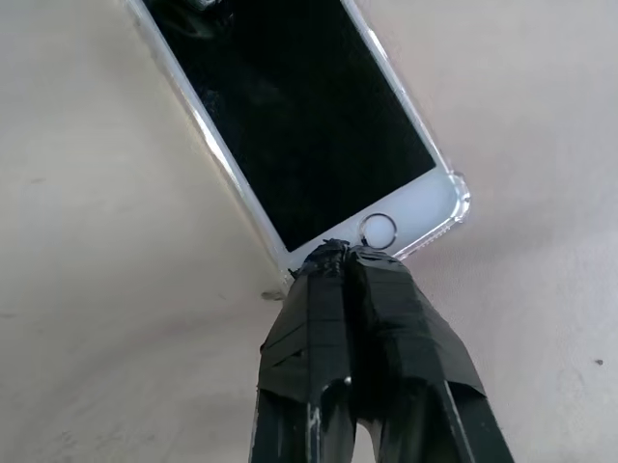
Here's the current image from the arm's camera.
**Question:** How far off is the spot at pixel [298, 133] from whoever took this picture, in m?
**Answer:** Somewhere near 0.104 m.

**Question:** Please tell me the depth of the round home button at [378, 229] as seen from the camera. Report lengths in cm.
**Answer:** The round home button at [378, 229] sits about 10.6 cm away.

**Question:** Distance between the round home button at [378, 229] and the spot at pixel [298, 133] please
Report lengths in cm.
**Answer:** approx 3.4 cm

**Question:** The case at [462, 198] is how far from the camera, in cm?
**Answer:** The depth is 11.1 cm.

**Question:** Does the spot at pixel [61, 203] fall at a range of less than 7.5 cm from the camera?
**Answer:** no

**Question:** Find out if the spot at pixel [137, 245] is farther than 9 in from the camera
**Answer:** no

